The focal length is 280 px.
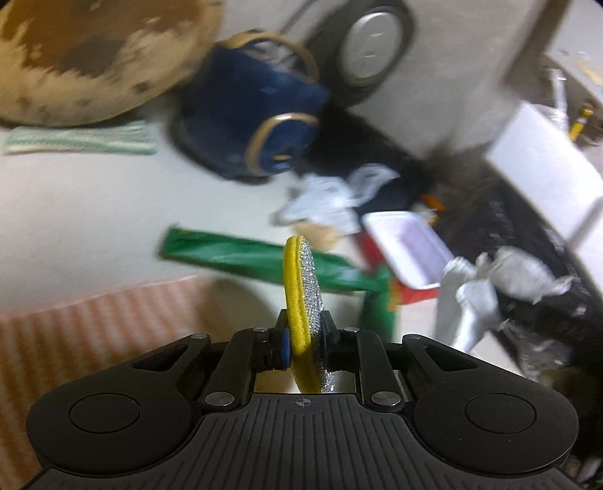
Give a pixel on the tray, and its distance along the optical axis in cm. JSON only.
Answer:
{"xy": [409, 249], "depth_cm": 50.4}

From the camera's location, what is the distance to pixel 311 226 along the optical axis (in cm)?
39.4

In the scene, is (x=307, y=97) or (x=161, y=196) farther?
(x=307, y=97)

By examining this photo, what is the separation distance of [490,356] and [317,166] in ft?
1.775

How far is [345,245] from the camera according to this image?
463mm

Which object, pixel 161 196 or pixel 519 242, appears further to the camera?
pixel 519 242

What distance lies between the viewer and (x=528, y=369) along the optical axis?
18.10 inches

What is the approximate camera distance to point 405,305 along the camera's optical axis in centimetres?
42.5

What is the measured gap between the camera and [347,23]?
0.434 meters

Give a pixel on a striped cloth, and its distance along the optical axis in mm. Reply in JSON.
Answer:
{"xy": [79, 140], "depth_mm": 267}

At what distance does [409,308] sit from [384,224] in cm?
16.1

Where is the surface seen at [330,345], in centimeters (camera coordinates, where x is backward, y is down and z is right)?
(-10.4, 3.8, 1.1)

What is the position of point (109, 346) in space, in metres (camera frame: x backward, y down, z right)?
(-0.152, 0.068, -0.134)

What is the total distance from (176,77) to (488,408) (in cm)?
48.2

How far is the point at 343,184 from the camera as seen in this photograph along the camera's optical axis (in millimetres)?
491

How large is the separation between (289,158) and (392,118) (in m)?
0.484

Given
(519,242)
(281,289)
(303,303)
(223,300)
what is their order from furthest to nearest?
(519,242) → (281,289) → (223,300) → (303,303)

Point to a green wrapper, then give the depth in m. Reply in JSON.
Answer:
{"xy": [241, 256], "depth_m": 0.267}

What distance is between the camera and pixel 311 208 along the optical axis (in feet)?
1.339

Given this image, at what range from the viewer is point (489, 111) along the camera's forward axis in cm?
56.8
